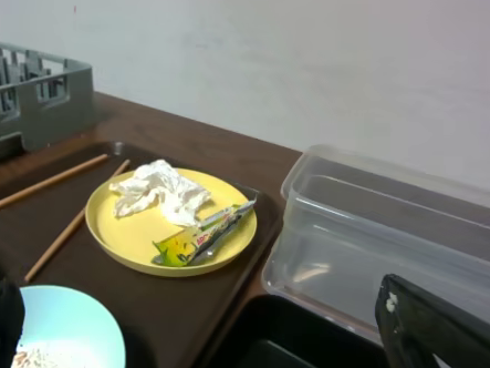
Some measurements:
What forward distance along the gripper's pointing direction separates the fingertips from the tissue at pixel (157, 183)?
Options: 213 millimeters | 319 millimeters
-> 319 millimeters
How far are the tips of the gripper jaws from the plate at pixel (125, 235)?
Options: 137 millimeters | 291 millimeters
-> 291 millimeters
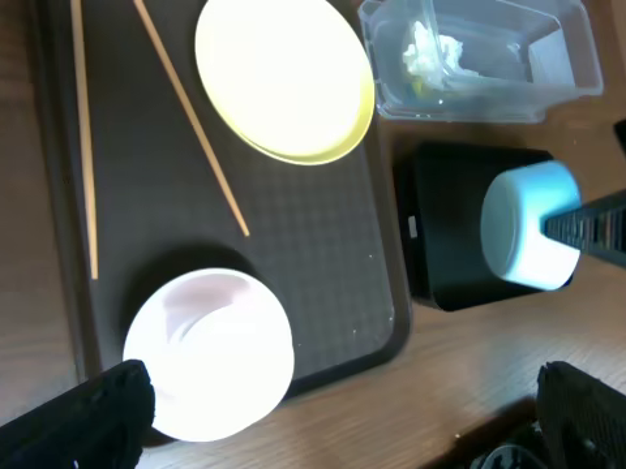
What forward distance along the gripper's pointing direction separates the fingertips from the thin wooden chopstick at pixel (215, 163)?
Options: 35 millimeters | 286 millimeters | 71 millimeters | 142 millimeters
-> 286 millimeters
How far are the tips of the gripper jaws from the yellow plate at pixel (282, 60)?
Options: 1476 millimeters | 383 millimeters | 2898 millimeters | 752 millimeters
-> 383 millimeters
